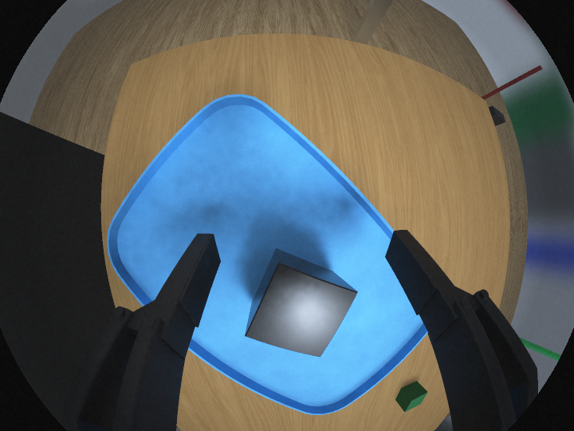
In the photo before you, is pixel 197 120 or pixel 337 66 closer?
pixel 197 120

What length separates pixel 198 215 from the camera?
0.135 meters

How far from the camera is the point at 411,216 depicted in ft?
0.504

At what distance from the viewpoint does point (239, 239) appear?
0.138 meters

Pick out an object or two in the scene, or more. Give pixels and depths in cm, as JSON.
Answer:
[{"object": "block", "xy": [298, 305], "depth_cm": 9.2}, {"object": "cube", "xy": [407, 392], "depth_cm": 14.1}, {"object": "tray", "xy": [250, 216], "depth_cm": 13.9}]

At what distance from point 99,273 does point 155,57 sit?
1.782ft

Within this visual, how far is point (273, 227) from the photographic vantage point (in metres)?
0.140

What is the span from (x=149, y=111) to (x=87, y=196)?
0.439 m

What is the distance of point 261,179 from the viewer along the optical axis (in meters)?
0.140

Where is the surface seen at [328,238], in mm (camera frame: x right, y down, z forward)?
(31, 17, 143)

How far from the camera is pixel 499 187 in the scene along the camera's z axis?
17.4 cm

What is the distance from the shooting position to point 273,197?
0.140 metres

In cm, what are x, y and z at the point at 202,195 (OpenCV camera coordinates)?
(-6.5, -1.5, 13.6)

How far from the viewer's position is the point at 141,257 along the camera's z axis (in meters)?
0.130

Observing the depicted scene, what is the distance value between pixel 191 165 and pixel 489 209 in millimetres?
375

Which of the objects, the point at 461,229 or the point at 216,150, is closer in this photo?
the point at 216,150
